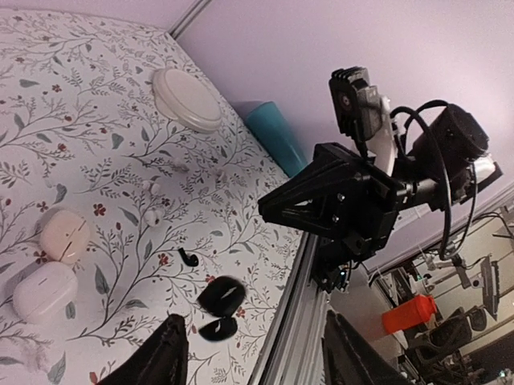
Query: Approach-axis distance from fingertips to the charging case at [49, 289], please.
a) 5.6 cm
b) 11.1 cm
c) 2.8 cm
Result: a) 5.6 cm
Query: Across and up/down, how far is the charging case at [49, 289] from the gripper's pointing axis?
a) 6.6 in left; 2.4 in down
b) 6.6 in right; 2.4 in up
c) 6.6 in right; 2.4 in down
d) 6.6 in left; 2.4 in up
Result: a) 6.6 in left; 2.4 in down
